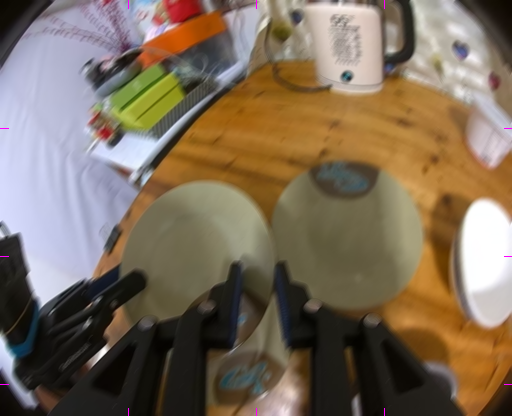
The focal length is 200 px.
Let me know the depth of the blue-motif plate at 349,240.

Around 6.6 in.

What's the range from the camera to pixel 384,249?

Around 6.0 in.

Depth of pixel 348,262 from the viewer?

Around 6.3 in.

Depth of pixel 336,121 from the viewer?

Around 9.9 in.

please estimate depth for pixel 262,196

Around 8.9 in.

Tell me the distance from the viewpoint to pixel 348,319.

Around 2.8 in.

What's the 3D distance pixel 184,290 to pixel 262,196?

Around 5.3 in.

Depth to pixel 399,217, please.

Around 6.0 in.

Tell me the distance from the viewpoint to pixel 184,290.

Around 5.7 in.

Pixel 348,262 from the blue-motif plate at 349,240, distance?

Around 0.8 in.

